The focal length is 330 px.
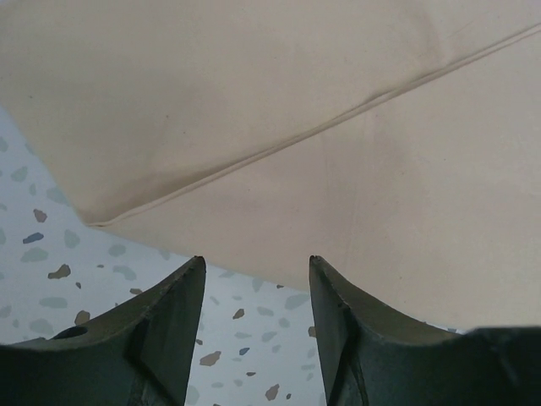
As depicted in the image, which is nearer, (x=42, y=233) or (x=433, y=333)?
(x=433, y=333)

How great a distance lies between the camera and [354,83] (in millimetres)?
243

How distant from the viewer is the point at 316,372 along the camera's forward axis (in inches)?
12.73

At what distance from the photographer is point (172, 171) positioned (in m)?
0.248

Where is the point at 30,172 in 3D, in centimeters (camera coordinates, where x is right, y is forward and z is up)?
(-17.9, 23.8, 2.5)

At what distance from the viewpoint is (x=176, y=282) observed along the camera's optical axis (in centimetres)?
10.8

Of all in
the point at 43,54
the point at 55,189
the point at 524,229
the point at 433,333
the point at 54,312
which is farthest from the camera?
the point at 524,229

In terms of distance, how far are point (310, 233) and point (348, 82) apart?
12.1cm

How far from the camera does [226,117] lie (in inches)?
9.49

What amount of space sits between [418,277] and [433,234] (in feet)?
0.126

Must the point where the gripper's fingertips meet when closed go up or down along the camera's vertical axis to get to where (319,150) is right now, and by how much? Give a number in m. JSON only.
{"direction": "up", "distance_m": 0.067}

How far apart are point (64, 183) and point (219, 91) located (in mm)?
134

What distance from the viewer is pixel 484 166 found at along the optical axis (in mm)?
272

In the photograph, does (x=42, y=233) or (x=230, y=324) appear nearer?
(x=42, y=233)

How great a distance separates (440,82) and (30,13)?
28.6 centimetres

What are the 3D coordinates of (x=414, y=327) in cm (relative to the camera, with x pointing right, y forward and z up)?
(3.0, 7.2, -2.7)

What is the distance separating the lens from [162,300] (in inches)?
3.65

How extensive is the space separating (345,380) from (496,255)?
0.934 feet

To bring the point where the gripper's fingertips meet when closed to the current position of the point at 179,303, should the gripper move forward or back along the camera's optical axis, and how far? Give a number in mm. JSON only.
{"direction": "back", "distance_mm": 46}

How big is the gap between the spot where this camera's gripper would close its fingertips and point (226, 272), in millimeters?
140

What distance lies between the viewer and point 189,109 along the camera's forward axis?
0.776ft

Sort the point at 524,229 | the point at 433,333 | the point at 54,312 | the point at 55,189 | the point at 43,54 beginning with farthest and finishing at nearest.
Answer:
the point at 524,229, the point at 54,312, the point at 55,189, the point at 43,54, the point at 433,333

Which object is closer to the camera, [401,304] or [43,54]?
[43,54]

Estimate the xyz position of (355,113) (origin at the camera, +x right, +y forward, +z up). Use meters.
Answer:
(0.061, 0.251, 0.070)

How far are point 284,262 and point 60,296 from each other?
187mm

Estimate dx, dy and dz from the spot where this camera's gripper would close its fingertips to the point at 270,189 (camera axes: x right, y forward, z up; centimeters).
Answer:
(0.4, 11.1, 3.7)

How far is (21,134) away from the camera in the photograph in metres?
0.230
